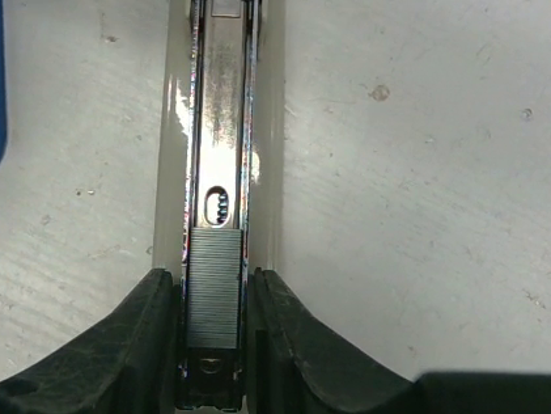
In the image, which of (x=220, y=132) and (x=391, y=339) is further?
(x=391, y=339)

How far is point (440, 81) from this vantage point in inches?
6.78

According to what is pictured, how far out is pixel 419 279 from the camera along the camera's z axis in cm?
17.0

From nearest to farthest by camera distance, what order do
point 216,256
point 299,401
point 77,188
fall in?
point 299,401
point 216,256
point 77,188

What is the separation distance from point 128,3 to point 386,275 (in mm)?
111

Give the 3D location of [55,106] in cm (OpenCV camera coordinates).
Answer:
(-6.6, -3.0, 16.4)

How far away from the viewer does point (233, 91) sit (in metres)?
0.149

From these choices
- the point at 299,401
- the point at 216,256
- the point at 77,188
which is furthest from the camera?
the point at 77,188

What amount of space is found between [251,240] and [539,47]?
10.2 centimetres

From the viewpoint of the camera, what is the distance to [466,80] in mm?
173

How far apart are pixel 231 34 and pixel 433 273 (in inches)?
3.52

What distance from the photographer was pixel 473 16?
0.173 m

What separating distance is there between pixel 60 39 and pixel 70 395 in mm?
129

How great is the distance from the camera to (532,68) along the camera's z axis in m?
0.174

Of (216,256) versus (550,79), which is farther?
(550,79)

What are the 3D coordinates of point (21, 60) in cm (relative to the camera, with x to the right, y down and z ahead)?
(-7.6, -4.4, 16.4)

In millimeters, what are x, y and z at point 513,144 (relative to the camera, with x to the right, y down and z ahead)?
(69, -18, 173)

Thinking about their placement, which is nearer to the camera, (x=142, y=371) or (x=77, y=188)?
(x=142, y=371)

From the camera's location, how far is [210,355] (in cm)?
13.6

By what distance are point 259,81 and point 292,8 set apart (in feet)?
0.079

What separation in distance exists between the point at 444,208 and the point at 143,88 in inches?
3.76

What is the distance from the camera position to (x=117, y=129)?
0.542 ft

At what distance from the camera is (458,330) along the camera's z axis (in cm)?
17.1
